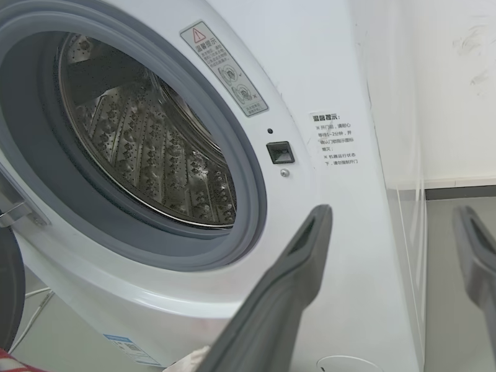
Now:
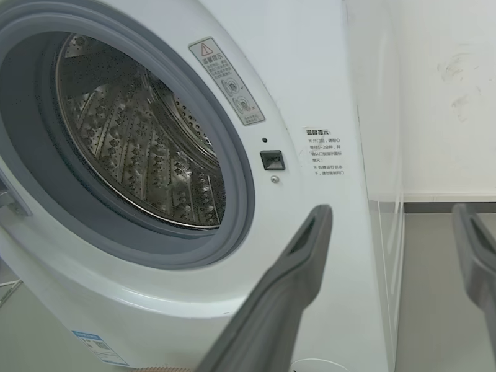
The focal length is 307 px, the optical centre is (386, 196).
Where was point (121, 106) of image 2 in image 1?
[133, 109]
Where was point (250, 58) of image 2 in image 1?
[244, 39]
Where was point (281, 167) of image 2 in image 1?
[290, 159]
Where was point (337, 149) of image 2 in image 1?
[348, 135]
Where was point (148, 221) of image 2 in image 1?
[166, 223]
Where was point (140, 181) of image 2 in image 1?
[158, 184]
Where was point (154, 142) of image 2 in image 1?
[168, 143]
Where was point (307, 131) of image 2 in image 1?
[314, 117]
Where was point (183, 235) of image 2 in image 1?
[201, 236]
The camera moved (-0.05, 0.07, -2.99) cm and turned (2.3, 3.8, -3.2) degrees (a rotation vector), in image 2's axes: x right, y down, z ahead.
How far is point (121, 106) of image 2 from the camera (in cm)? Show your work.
Match in image 1: (133, 109)
Lens distortion: too large to triangulate
Depth ≈ 60.8 cm
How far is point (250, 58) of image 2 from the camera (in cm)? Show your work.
Match in image 1: (244, 39)
Lens distortion: small
Without the rotation = (244, 39) rotated by (-2.3, -3.8, 3.2) degrees = (231, 41)
Shift in x = 231 - 250 = -19 px
Pixels from centre = 231 - 386 = -155 px
Depth = (focal length · move right - pixels from centre · move ahead) / shift = (307 · (-0.05) - (-155) · (-2.99)) / (-19) = (-15.35 - 463.45) / (-19) = -478.8 / (-19) = 25.2 cm
